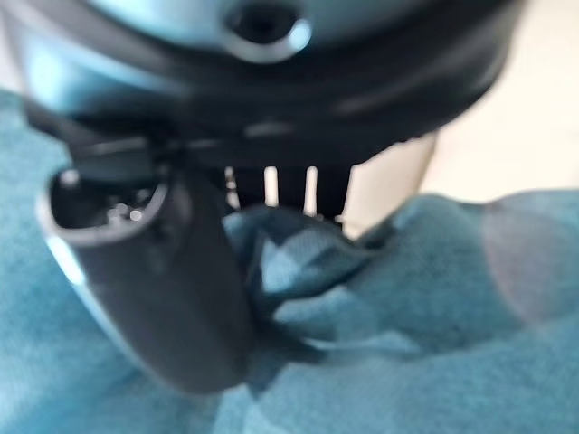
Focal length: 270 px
Give me the depth of the surface at x=203, y=398. Give it in inches. Roughly is fine. Leave out the unit.
Answer:
4
Give me the depth of the surface at x=574, y=207. Give it in inches. Roughly is fine. Leave out the unit.
Answer:
4
For this image, determine the depth of the surface at x=505, y=377. Give it in inches. Roughly is fine. Leave out the unit.
Answer:
3
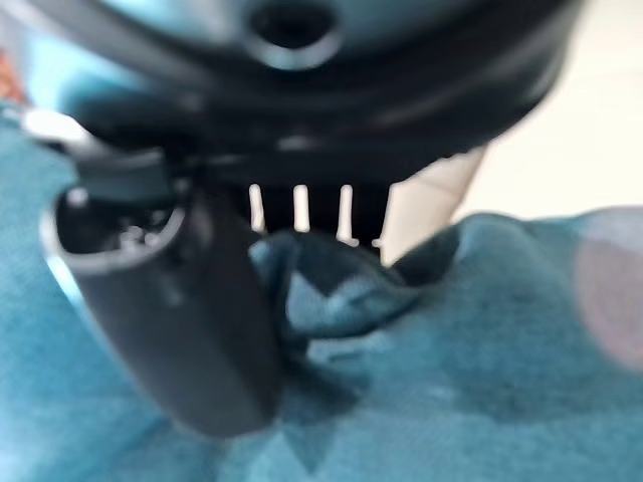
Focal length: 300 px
Give me the depth of the surface at x=248, y=389. Give it in inches. Roughly is fine. Leave out the unit.
Answer:
3
Give me the depth of the surface at x=549, y=334. Give it in inches. Roughly is fine. Leave out the unit.
Answer:
3
For this image, determine the depth of the surface at x=626, y=216. Give it in inches. Roughly is fine. Leave out the unit.
Answer:
4
